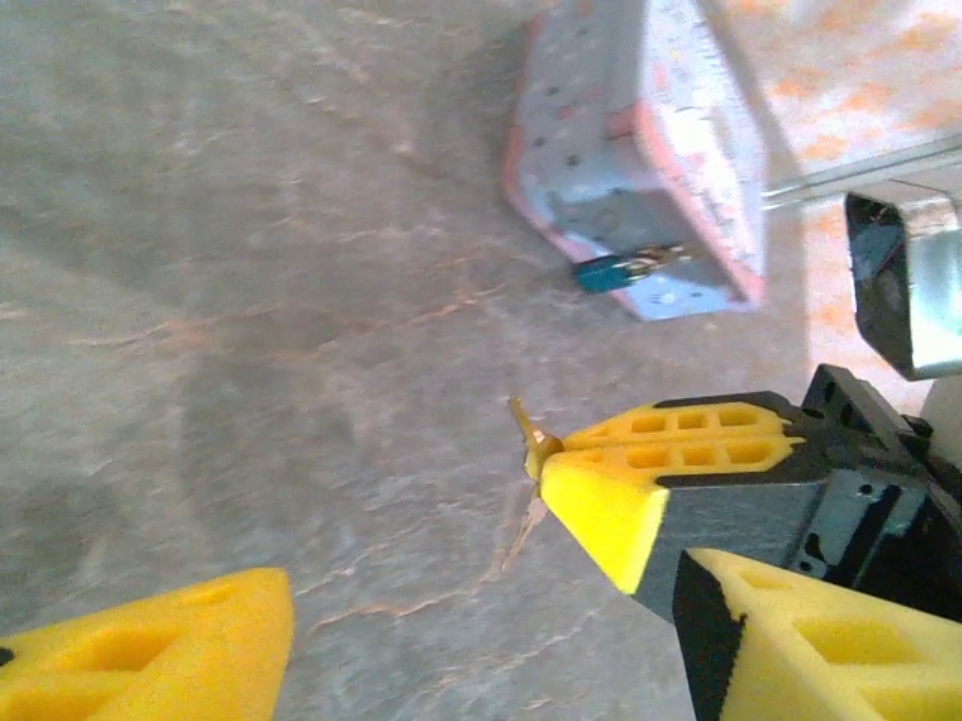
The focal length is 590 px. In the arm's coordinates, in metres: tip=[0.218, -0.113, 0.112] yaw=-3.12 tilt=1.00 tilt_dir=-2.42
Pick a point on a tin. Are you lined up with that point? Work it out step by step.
Tin: at (632, 150)
Where the gripper would land if it went straight down: (184, 518)
Gap right in the image ≈ 0.147 m
Gap up in the image ≈ 0.141 m
Image right, in the arm's axes = (cos(yaw), sin(yaw)) = (cos(-3.12), sin(-3.12)) = (-1.000, -0.022)
Image up, in the arm's axes = (-sin(yaw), cos(yaw)) = (0.022, -1.000)
Move = gap right × image right + gap up × image up = 0.147 × (-1.000, -0.022) + 0.141 × (0.022, -1.000) = (-0.144, -0.144) m
Goal = tip + move = (0.218, -0.113) + (-0.144, -0.144) = (0.074, -0.257) m
Distance to move = √((-0.144)² + (-0.144)²) = 0.204 m
Lined up (within 0.02 m)? 0.204 ≥ 0.02, so no
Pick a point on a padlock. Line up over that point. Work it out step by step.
Padlock: at (620, 272)
Where the gripper would land if it went straight down: (184, 518)
Gap right in the image ≈ 0.219 m
Gap up in the image ≈ 0.111 m
Image right, in the arm's axes = (cos(yaw), sin(yaw)) = (cos(-3.12), sin(-3.12)) = (-1.000, -0.022)
Image up, in the arm's axes = (-sin(yaw), cos(yaw)) = (0.022, -1.000)
Move = gap right × image right + gap up × image up = 0.219 × (-1.000, -0.022) + 0.111 × (0.022, -1.000) = (-0.217, -0.116) m
Goal = tip + move = (0.218, -0.113) + (-0.217, -0.116) = (0.001, -0.229) m
Distance to move = √((-0.217)² + (-0.116)²) = 0.246 m
Lined up before the move (within 0.02 m)? 0.246 ≥ 0.02, so no
